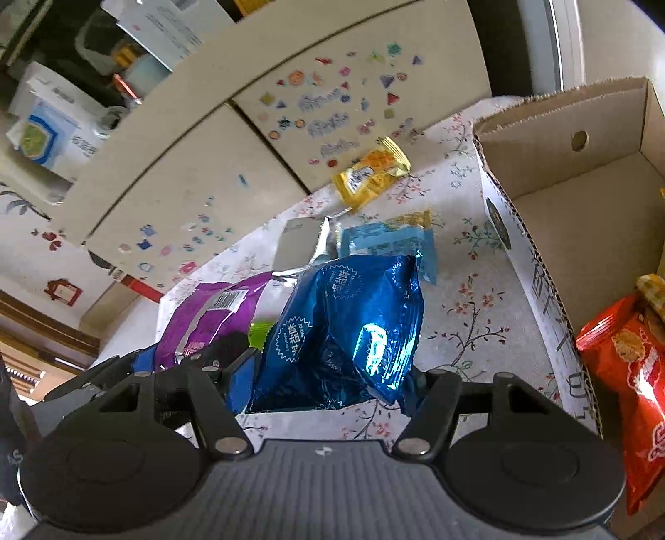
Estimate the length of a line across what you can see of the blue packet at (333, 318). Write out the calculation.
Actual span ≈ 6.0 cm
Endpoints: (331, 261), (337, 408)
Apparent span = sqrt((337 - 331)^2 + (408 - 261)^2) = 147 px
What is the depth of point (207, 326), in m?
0.193
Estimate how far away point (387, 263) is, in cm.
12.2
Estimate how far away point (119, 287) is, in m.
1.001
